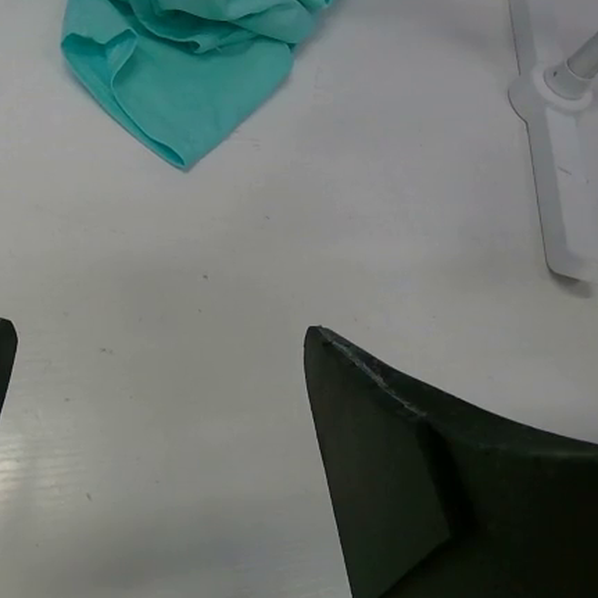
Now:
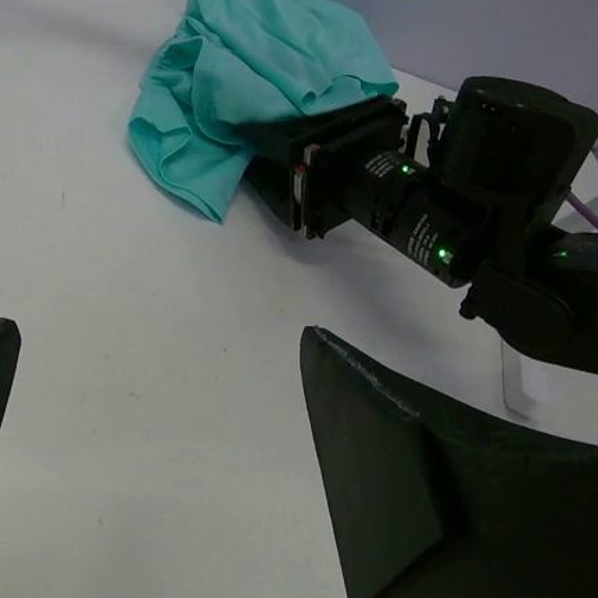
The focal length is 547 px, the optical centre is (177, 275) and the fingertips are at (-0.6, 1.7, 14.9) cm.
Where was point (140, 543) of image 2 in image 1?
[137, 513]
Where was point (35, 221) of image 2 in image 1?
out of view
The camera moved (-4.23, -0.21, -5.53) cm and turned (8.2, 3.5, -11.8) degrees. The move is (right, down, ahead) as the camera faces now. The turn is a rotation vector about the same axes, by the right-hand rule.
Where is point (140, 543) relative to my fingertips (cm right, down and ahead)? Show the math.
Match in image 1: (137, 513)
Lens distortion: small
Without the rotation = (137, 513) rotated by (-8.2, -3.5, 11.8) degrees = (38, 597)
Shift in x = 38 - 140 = -102 px
Pixels from centre = 38 - 177 = -139 px
Depth = (focal length × move right - pixels from centre × move ahead) / shift = (547 × (-4.23) - (-139) × (-5.53)) / (-102) = (-2313.81 - 768.67) / (-102) = -3082.48 / (-102) = 30.2 cm
Right of the camera = (x - centre x) × depth / focal length = (140 - 177) × 30.2 / 547 = -2.0 cm
Down from the camera = (y - centre y) × depth / focal length = (543 - 275) × 30.2 / 547 = 14.8 cm
Offset = (right, down, depth) - fingertips = (-2.0, 14.8, 30.2) - (-0.6, 1.7, 14.9) = (-1.4, 13.1, 15.3) cm
Would closing now pinch that exact spot? no
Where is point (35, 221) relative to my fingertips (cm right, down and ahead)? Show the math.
Match in image 1: out of view, so can't triangulate
Estimated depth ≈ 38.6 cm
Right of the camera = (x - centre x) × depth / focal length = (35 - 177) × 38.6 / 547 = -10.0 cm
Down from the camera = (y - centre y) × depth / focal length = (221 - 275) × 38.6 / 547 = -3.8 cm
Offset = (right, down, depth) - fingertips = (-10.0, -3.8, 38.6) - (-0.6, 1.7, 14.9) = (-9.4, -5.5, 23.7) cm
Would closing now pinch that exact spot? no
